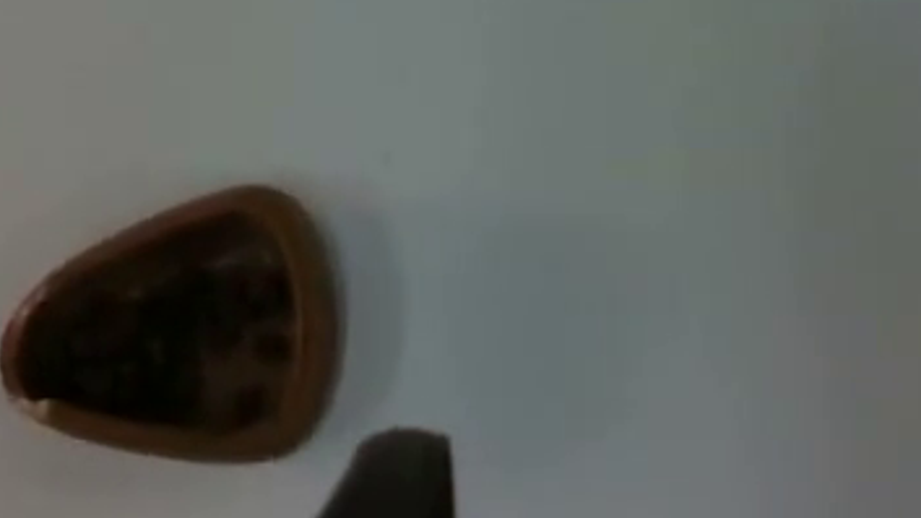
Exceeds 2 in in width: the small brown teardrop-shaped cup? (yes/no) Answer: yes
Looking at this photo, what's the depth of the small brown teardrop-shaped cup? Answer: 18 in, roughly.
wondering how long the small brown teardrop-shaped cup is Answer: 4 in.
